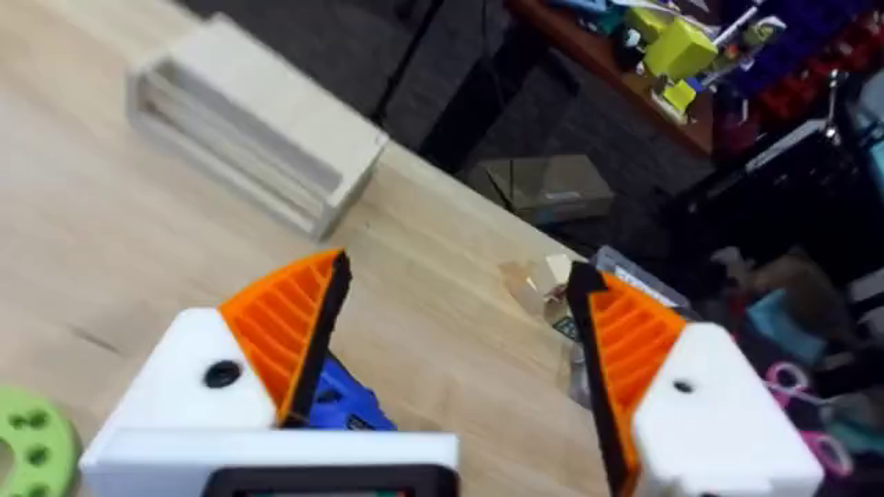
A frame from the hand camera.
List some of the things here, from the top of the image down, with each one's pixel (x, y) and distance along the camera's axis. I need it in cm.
- yellow plastic object: [649, 24]; 134.6 cm
- yellow plastic object: [681, 51]; 127.1 cm
- yellow plastic object: [678, 95]; 128.5 cm
- cardboard box: [550, 189]; 198.3 cm
- small beige block: [549, 278]; 48.5 cm
- pink scissors: [792, 381]; 56.6 cm
- green plastic ring: [42, 442]; 27.0 cm

